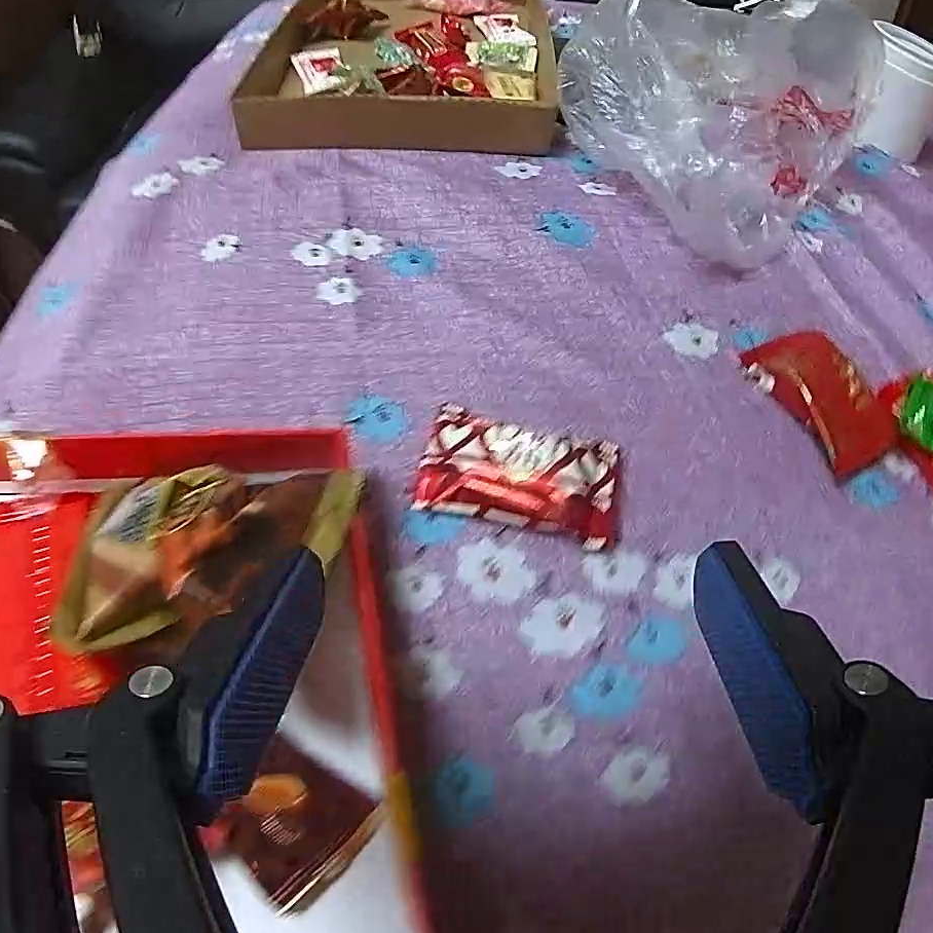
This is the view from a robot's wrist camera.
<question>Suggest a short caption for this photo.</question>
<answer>Gripper above wrapped sweets on floral cloth</answer>
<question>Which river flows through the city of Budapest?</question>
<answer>The Danube flows through Budapest.</answer>
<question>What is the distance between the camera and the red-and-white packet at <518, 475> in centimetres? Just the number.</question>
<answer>21.7</answer>
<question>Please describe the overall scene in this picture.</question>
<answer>A gripper with two blue-padded fingers is over a table covered by a purple cloth with white and blue flowers. Wrapped treats lie on the cloth, in a red-edged box at the lower left and in a cardboard tray at the back. A clear plastic bag and a white container are at the upper right.</answer>
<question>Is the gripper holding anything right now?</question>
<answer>No, it's empty.</answer>
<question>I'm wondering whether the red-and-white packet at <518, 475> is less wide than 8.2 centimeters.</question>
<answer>Yes.</answer>
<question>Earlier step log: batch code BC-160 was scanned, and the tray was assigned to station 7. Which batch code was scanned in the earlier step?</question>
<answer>BC-160</answer>
